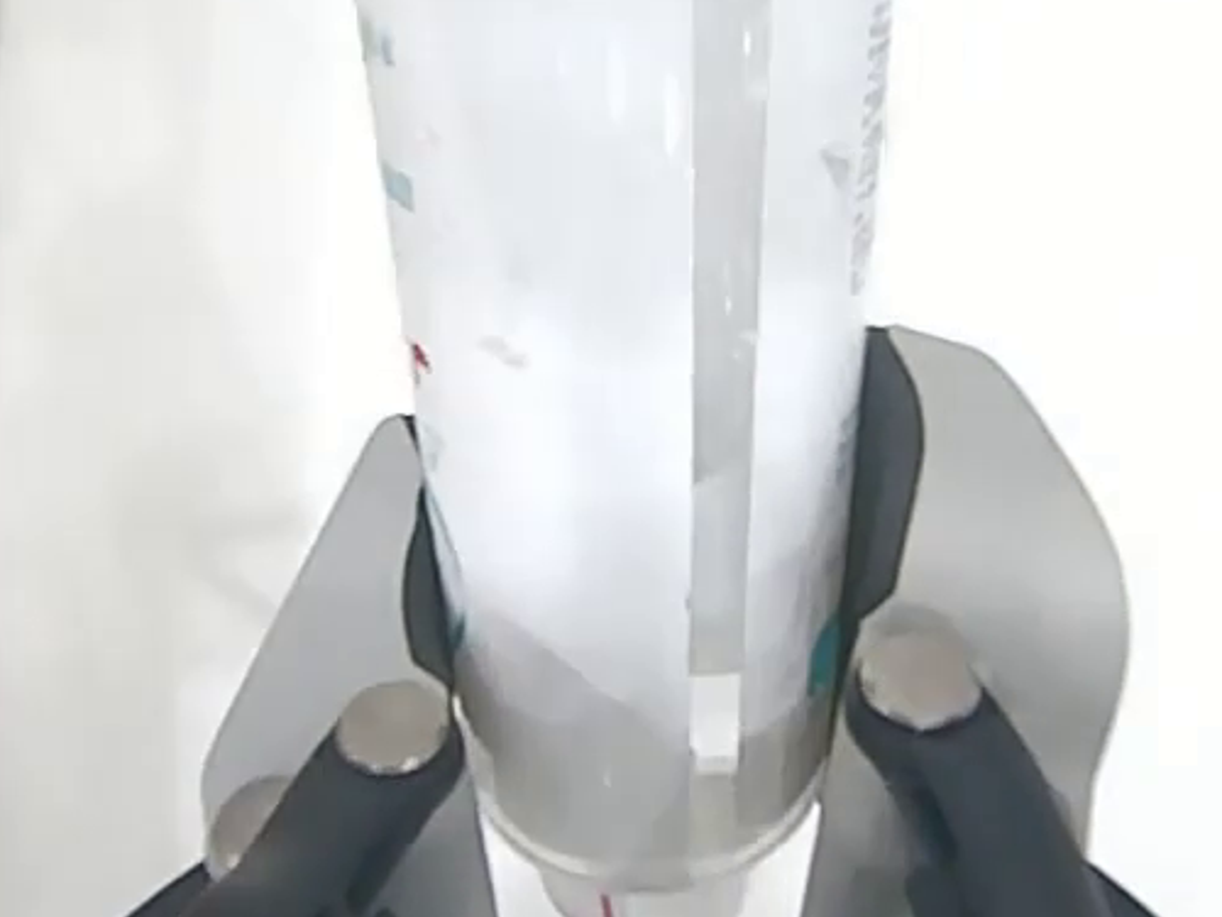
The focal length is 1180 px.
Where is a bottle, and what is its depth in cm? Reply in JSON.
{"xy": [631, 238], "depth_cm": 7.9}
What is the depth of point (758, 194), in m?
0.079
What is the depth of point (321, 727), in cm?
8.9
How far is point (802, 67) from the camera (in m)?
0.076
